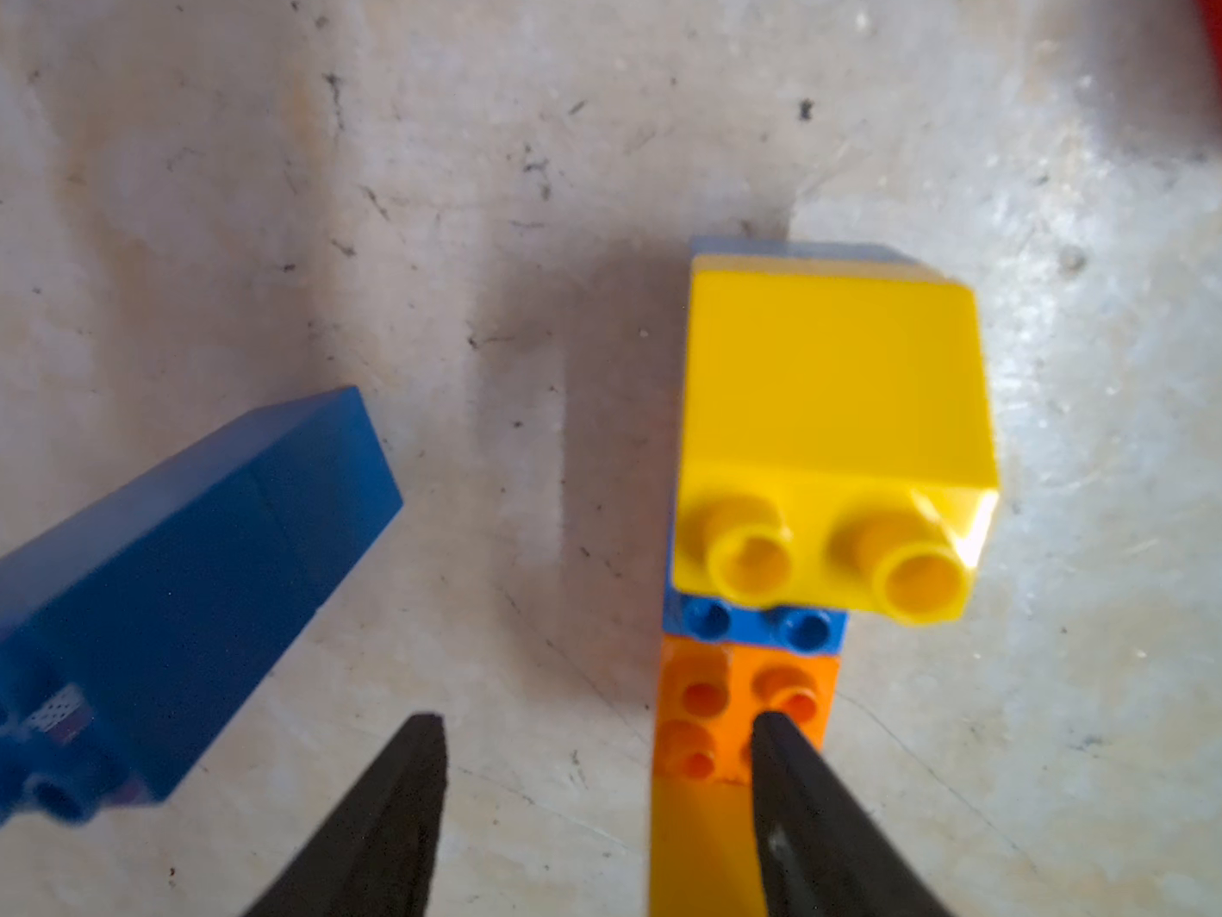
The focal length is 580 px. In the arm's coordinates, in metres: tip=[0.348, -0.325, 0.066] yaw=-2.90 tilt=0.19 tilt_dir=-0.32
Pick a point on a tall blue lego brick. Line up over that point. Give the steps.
Tall blue lego brick: pixel (804, 631)
Where the gripper would land: (626, 550)
Gap right in the image ≈ 0.033 m
Gap up in the image ≈ 0.017 m (measured parallel to the ground, though from here the point appears below the landing spot)
Image right, in the arm's axes = (cos(yaw), sin(yaw)) = (cos(-2.90), sin(-2.90)) = (-0.971, -0.239)
Image up, in the arm's axes = (-sin(yaw), cos(yaw)) = (0.239, -0.971)
Move = gap right · image right + gap up · image up = 0.033 · (-0.971, -0.239) + 0.017 · (0.239, -0.971) = (-0.028, -0.024) m
Target = tip + move = (0.348, -0.325) + (-0.028, -0.024) = (0.320, -0.349) m
Length of the move = √((-0.028)² + (-0.024)²) = 0.037 m
Lined up already (within 0.02 m)? 0.037 ≥ 0.02, so no
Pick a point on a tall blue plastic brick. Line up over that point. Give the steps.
Tall blue plastic brick: pixel (80, 667)
Where the gripper would land: (626, 550)
Gap right in the image ≈ -0.062 m
Gap up in the image ≈ 0.028 m (measured parallel to the ground, though from here the point appears below the landing spot)
Image right, in the arm's axes = (cos(yaw), sin(yaw)) = (cos(-2.90), sin(-2.90)) = (-0.971, -0.239)
Image up, in the arm's axes = (-sin(yaw), cos(yaw)) = (0.239, -0.971)
Move = gap right · image right + gap up · image up = -0.062 · (-0.971, -0.239) + 0.028 · (0.239, -0.971) = (0.067, -0.012) m
Target = tip + move = (0.348, -0.325) + (0.067, -0.012) = (0.415, -0.337) m
Length of the move = √(0.067² + (-0.012)²) = 0.068 m
Lined up already (within 0.02 m)? 0.068 ≥ 0.02, so no
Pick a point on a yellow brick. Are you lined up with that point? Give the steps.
Yellow brick: pixel (838, 462)
Where the gripper would land: (626, 550)
Gap right in the image ≈ 0.027 m
Gap up in the image ≈ 0.055 m
Image right, in the arm's axes = (cos(yaw), sin(yaw)) = (cos(-2.90), sin(-2.90)) = (-0.971, -0.239)
Image up, in the arm's axes = (-sin(yaw), cos(yaw)) = (0.239, -0.971)
Move = gap right · image right + gap up · image up = 0.027 · (-0.971, -0.239) + 0.055 · (0.239, -0.971) = (-0.013, -0.060) m
Target = tip + move = (0.348, -0.325) + (-0.013, -0.060) = (0.335, -0.385) m
Length of the move = √((-0.013)² + (-0.060)²) = 0.061 m
Lined up (within 0.02 m)? 0.061 ≥ 0.02, so no
